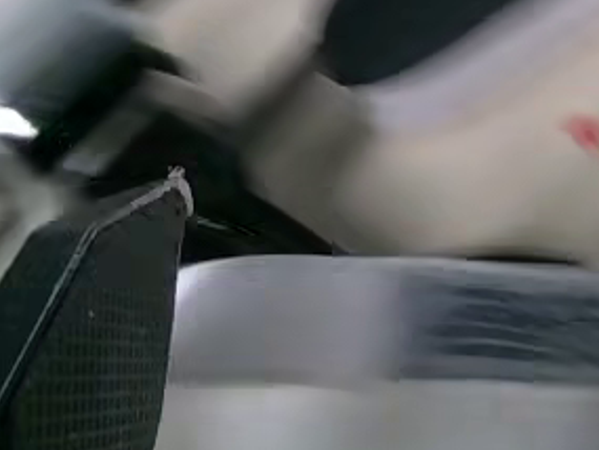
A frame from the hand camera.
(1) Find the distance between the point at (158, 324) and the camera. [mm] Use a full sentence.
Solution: From where the picture was taken, the point at (158, 324) is about 95 millimeters away.
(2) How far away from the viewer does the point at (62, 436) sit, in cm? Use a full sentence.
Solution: Seen from the camera, the point at (62, 436) lies at a depth of 7.2 centimeters.
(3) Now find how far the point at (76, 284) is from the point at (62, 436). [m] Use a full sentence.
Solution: A straight line from the point at (62, 436) to the point at (76, 284) would be 0.012 meters long.
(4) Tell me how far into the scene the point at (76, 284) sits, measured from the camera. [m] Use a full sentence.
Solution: The distance from the camera to the point at (76, 284) is 0.075 meters.
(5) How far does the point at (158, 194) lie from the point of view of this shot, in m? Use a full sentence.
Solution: From where the picture was taken, the point at (158, 194) is about 0.099 meters away.
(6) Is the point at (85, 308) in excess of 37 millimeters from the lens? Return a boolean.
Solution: true
